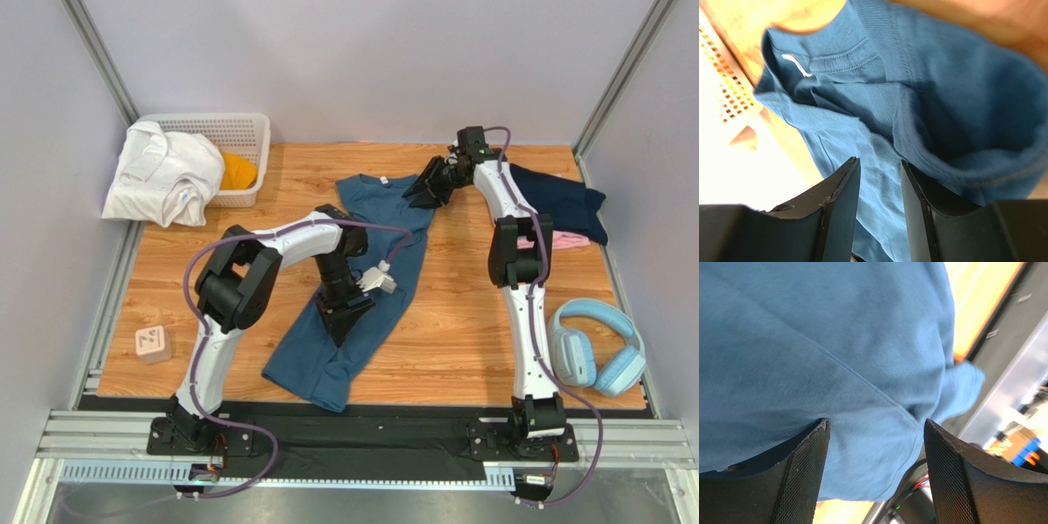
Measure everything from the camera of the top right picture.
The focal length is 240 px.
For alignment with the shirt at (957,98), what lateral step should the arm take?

Right by 1.2 in

